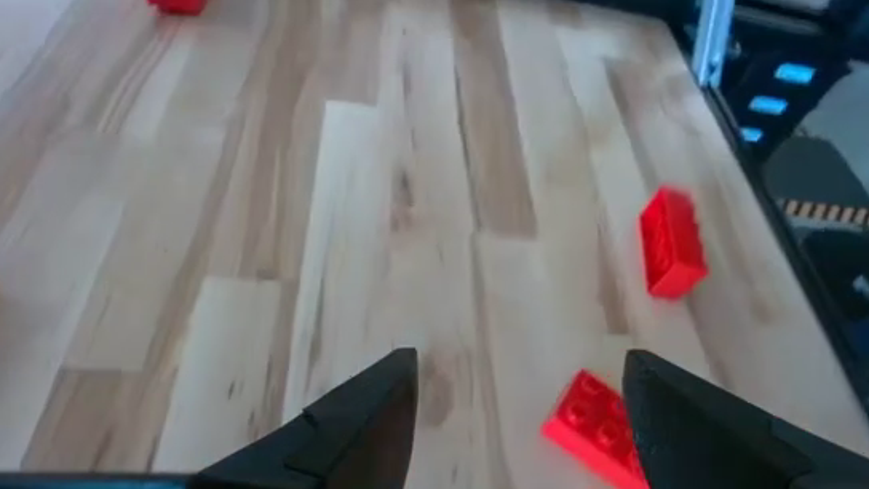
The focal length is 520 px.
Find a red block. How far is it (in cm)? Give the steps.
Position in the image: (673, 248)
Opposite edges: (666, 187), (679, 296)
Apparent size = √((679 − 666)² + (296 − 187)²) = 110 px
True size ≈ 6.7 cm
Distance from the camera = focal length × true size ÷ apparent size = 520 × 6.7 ÷ 110 = 31.7 cm
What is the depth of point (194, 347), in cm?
22.3
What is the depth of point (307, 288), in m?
0.25
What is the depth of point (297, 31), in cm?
36.7
